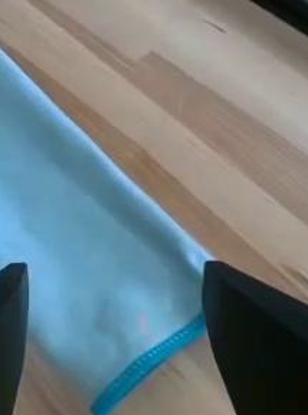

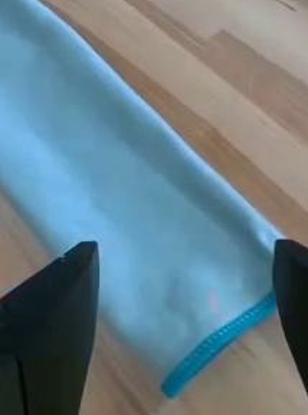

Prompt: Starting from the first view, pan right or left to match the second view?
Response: Left.

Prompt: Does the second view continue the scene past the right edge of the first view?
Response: No.

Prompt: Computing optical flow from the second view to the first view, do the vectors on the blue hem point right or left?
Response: Left.

